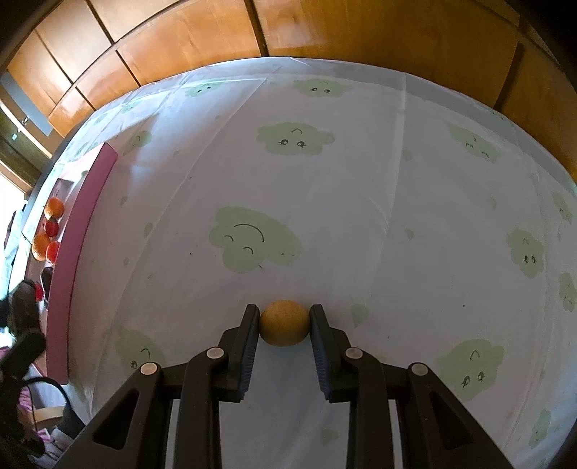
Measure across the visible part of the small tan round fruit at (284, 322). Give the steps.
Real size ≈ 2.4 cm
Edge pixels: (284, 299), (284, 346)
Apparent size = 346 - 299 = 47 px
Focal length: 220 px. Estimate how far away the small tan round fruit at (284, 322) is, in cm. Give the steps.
Distance from the camera = focal length · real size / apparent size = 220 · 2.4 / 47 = 11.2 cm
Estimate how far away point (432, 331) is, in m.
0.105
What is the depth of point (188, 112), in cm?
21.4
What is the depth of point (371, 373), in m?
0.066
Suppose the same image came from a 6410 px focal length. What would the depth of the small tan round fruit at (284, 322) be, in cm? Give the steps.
Distance from the camera = focal length · real size / apparent size = 6410 · 2.4 / 47 = 327.3 cm
